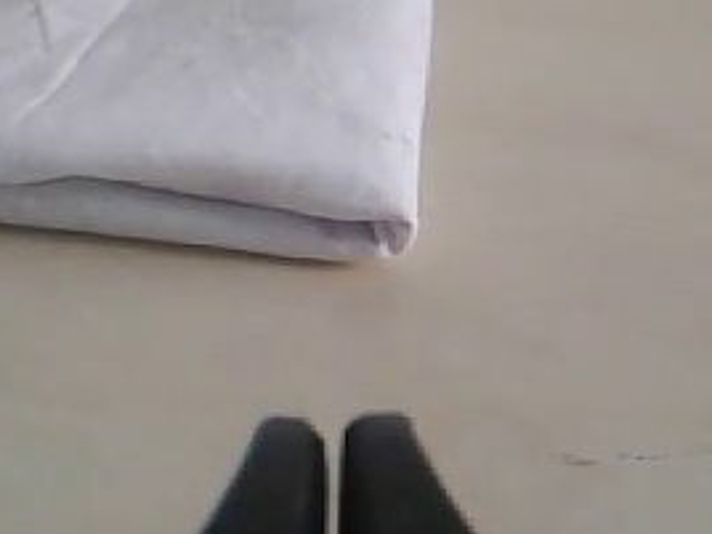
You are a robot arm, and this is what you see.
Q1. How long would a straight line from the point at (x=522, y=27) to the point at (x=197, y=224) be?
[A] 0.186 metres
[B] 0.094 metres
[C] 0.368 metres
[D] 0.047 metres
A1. [A]

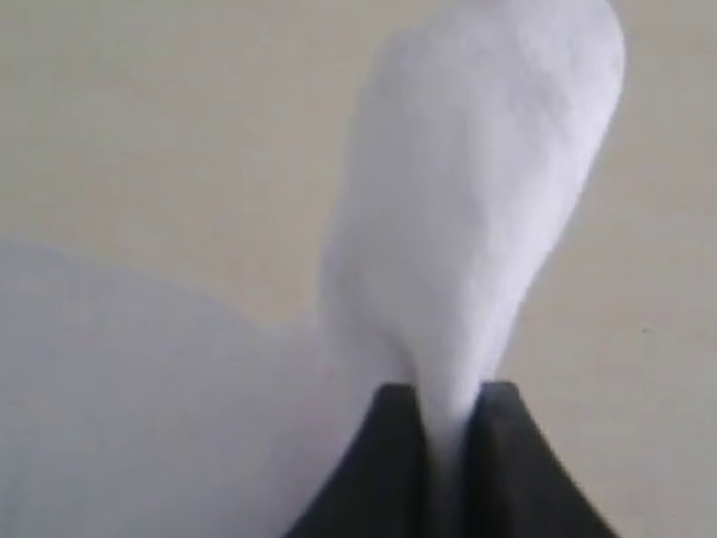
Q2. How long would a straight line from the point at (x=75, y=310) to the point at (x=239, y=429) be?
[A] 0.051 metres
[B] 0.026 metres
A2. [A]

